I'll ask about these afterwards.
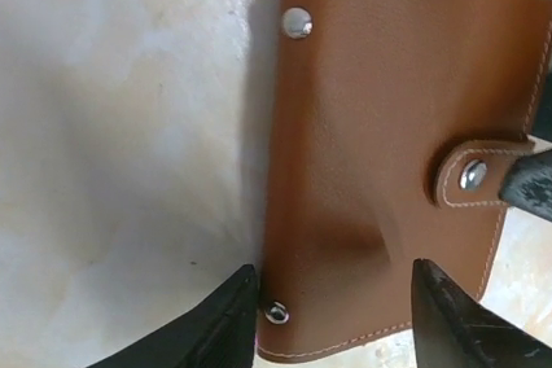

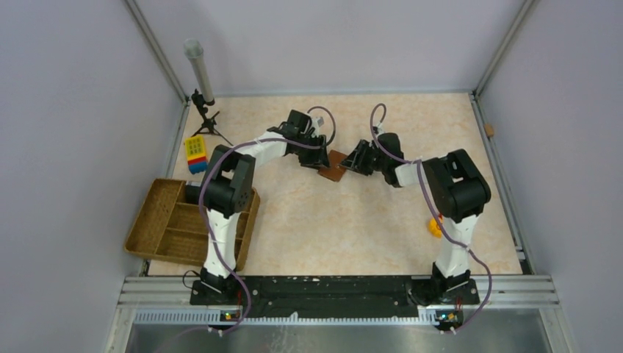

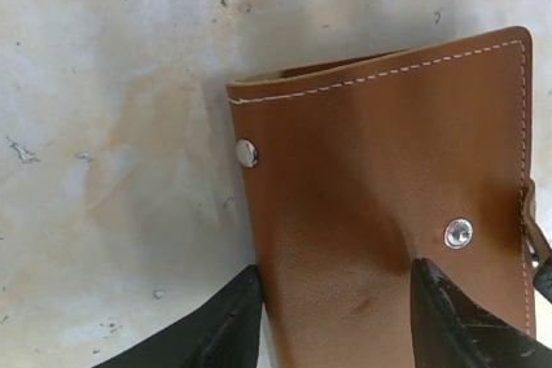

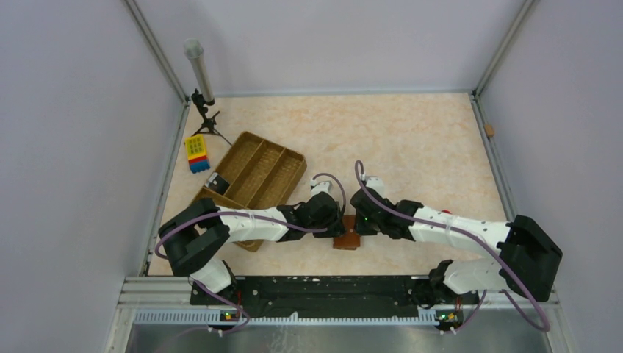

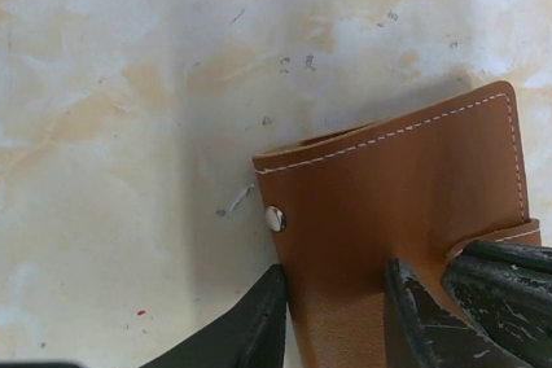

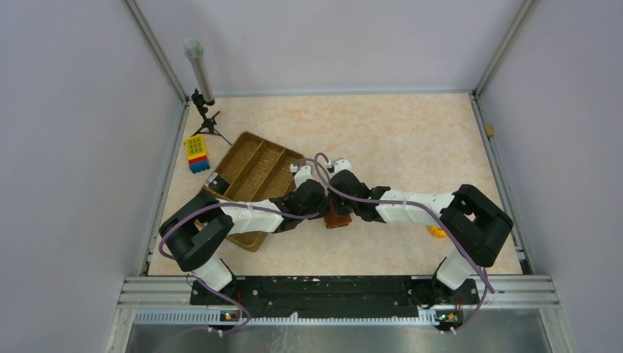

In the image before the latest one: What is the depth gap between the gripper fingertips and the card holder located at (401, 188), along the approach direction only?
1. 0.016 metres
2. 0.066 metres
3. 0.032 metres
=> 1.
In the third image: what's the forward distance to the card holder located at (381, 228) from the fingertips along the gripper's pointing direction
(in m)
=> 0.007 metres
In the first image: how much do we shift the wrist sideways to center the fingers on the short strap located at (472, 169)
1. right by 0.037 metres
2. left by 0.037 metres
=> 1.
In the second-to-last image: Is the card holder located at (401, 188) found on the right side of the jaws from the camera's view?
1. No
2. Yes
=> 2.
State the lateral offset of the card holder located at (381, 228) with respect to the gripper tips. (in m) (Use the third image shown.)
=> right by 0.012 metres
